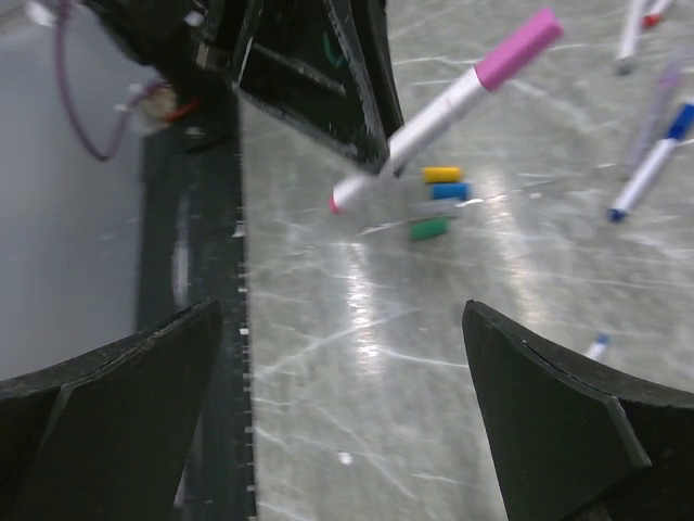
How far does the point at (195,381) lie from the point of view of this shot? ~129mm
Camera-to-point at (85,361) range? ~93mm
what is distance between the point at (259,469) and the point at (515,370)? ~279mm
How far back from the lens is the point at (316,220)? ~387mm
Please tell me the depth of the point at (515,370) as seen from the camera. ~102mm
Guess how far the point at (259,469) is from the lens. ~321mm
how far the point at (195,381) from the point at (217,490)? ~246mm
